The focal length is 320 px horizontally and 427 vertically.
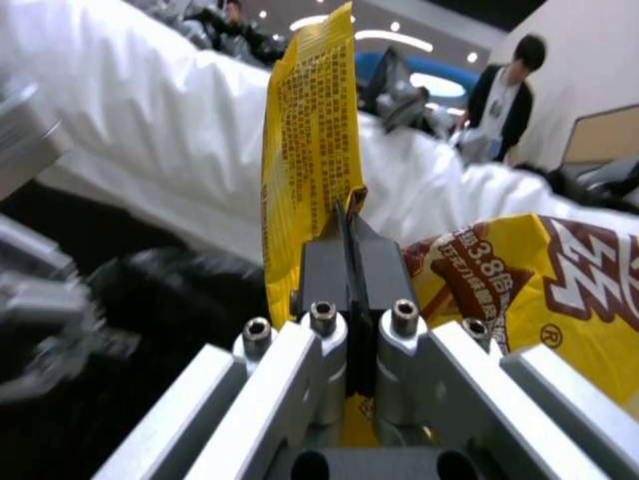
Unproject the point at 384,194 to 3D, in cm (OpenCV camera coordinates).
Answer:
(8.3, -4.5, 42.4)

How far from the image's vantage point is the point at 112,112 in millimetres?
437

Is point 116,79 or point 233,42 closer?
point 116,79

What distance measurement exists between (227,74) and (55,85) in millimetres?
223

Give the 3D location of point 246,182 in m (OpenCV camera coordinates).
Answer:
(-0.099, -0.058, 0.438)

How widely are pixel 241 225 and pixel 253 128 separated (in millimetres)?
100

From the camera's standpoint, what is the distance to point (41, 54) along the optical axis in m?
0.42

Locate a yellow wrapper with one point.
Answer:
(313, 153)

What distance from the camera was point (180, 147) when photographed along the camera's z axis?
1.448 feet

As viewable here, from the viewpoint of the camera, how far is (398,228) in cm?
41.9

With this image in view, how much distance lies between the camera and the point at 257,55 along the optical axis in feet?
2.41

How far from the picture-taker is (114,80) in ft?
1.43

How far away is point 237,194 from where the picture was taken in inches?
17.28

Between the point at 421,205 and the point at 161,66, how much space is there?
14.92 inches

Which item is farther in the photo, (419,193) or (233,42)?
(233,42)

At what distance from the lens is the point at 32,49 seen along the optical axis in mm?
424

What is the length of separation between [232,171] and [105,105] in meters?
0.18
